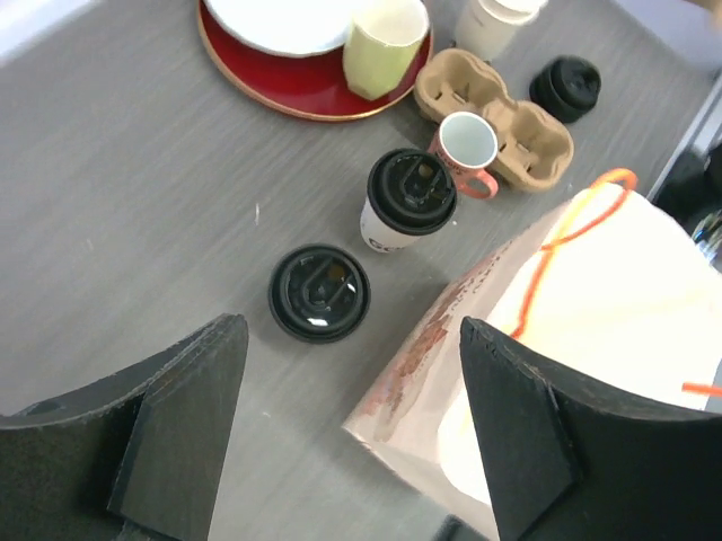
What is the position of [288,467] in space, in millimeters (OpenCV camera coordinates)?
(-74, 196, 445)

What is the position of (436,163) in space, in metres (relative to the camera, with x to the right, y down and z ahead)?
(0.071, -0.105, 0.425)

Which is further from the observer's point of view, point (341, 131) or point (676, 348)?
point (341, 131)

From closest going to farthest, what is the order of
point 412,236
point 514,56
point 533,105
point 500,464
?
point 500,464, point 412,236, point 533,105, point 514,56

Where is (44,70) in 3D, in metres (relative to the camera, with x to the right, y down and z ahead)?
(-0.363, -0.231, 0.500)

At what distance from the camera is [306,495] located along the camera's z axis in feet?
1.448

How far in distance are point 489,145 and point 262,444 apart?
1.325 feet

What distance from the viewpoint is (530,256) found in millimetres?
265

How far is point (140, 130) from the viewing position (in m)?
0.505

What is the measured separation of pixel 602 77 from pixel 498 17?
0.897 ft

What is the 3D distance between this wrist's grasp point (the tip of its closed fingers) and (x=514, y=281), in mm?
146

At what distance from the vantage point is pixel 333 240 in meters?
0.518

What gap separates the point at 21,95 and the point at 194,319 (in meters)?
0.320

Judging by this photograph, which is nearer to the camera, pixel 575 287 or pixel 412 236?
pixel 575 287

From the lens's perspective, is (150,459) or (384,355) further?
(384,355)

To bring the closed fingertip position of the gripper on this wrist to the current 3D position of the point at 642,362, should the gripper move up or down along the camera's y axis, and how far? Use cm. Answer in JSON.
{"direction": "down", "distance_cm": 3.6}

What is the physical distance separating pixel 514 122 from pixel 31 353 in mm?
585

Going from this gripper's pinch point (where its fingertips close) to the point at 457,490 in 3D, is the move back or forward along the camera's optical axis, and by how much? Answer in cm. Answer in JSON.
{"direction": "forward", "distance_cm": 8.0}

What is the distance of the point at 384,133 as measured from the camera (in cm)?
57.0

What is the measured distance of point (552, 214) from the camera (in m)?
0.286

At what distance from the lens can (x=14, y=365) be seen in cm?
41.8

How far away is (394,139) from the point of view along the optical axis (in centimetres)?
57.1

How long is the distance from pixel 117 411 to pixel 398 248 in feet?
1.420

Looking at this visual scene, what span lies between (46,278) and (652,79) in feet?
2.908

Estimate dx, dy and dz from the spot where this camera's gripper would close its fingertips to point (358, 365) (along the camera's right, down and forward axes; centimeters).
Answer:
(-0.1, 8.4, 33.7)

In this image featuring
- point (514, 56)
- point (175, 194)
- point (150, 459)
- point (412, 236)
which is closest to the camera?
point (150, 459)

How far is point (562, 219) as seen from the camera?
26.9 cm
